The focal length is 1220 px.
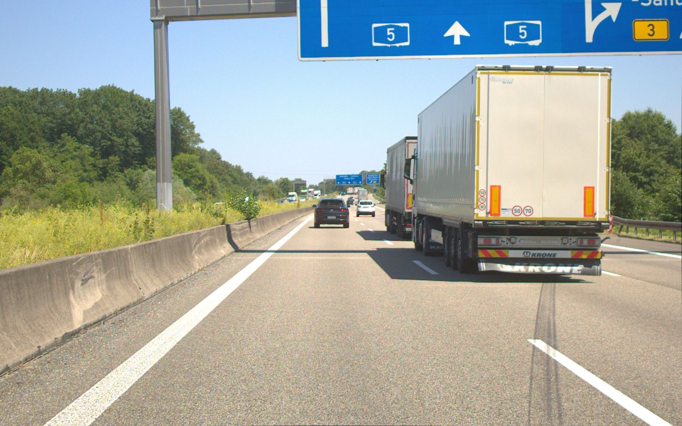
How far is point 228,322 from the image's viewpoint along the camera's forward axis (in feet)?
49.2

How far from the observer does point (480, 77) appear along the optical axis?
78.5 feet

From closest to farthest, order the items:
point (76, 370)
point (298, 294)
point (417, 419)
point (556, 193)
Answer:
point (417, 419) → point (76, 370) → point (298, 294) → point (556, 193)

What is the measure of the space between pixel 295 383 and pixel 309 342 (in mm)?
2956

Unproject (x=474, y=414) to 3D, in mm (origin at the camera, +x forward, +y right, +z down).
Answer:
(8718, 974, 1463)

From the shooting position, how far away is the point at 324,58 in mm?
34594

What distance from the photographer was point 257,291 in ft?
66.2

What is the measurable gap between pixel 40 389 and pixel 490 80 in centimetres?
1395

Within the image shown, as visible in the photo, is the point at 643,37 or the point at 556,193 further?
the point at 643,37

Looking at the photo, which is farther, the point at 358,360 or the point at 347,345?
the point at 347,345

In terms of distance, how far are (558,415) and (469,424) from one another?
71cm

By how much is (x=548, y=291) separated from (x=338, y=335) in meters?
7.97

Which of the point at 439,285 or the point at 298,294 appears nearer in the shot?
the point at 298,294

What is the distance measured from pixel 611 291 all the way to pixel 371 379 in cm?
1118

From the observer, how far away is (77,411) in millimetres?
8693

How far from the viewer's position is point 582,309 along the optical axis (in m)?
17.3

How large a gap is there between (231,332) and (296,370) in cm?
317

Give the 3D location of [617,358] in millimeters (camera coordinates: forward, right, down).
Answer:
(11949, 2741, 1461)

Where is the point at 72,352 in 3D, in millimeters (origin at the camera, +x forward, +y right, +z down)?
(11929, -2603, 1402)

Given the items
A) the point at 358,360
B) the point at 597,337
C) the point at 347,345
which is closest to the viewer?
the point at 358,360

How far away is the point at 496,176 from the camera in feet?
70.7

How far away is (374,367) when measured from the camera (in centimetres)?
1127

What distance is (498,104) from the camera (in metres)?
21.5
